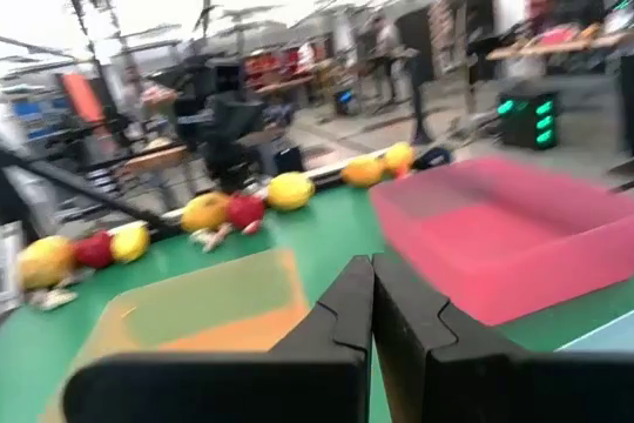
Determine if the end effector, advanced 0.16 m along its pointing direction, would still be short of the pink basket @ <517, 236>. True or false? true
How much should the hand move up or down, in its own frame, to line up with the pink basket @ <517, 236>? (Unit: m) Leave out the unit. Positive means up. -0.130
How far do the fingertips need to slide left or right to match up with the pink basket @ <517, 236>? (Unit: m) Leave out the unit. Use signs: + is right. 0.213
